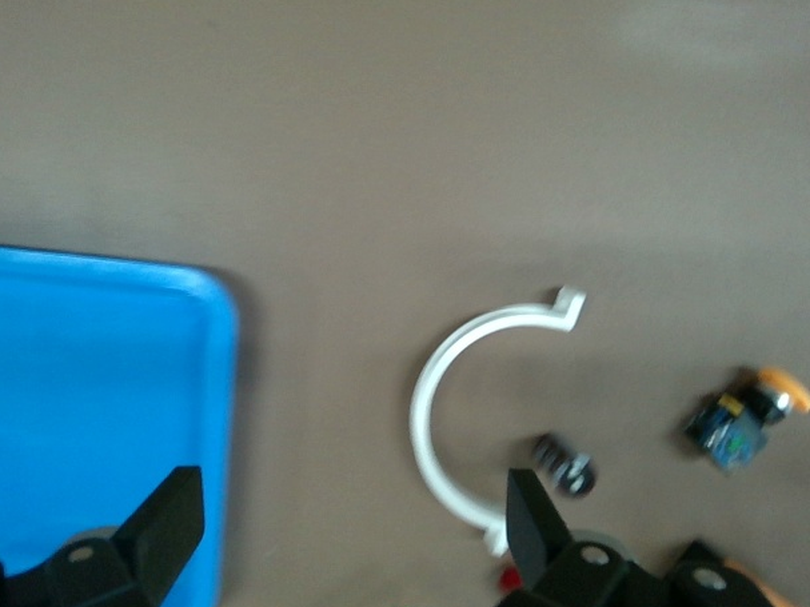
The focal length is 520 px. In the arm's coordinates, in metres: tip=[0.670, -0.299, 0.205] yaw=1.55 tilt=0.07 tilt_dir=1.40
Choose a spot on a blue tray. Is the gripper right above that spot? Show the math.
Blue tray: at (96, 362)
Where the gripper would land: (352, 361)
Error right in the picture ~ -0.177 m
Error up in the picture ~ 0.005 m
Picture right, in the arm's axes = (cos(yaw), sin(yaw)) = (cos(1.55), sin(1.55)) = (0.021, 1.000)
Picture up, in the arm's axes = (-sin(yaw), cos(yaw)) = (-1.000, 0.021)
Move = error right * picture right + error up * picture up = -0.177 * (0.021, 1.000) + 0.005 * (-1.000, 0.021) = (-0.009, -0.177) m
Target = tip + move = (0.670, -0.299) + (-0.009, -0.177) = (0.661, -0.476) m
Length of the move = sqrt((-0.009)**2 + (-0.177)**2) = 0.177 m
Lined up (within 0.02 m)? 0.177 >= 0.02, so no
